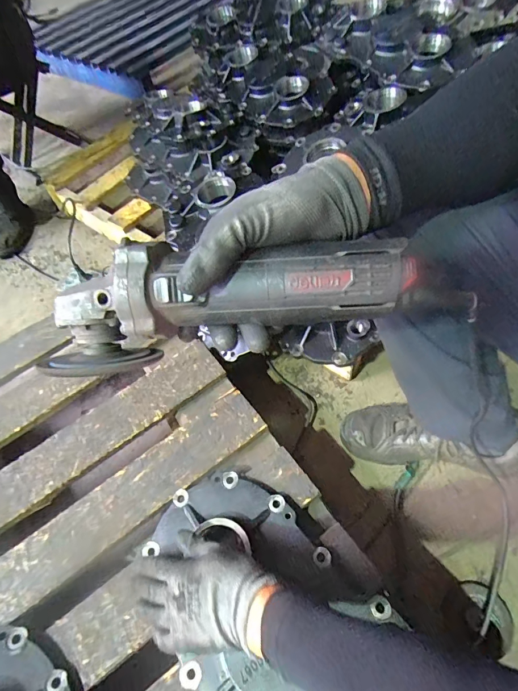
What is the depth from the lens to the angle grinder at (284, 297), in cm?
27.3
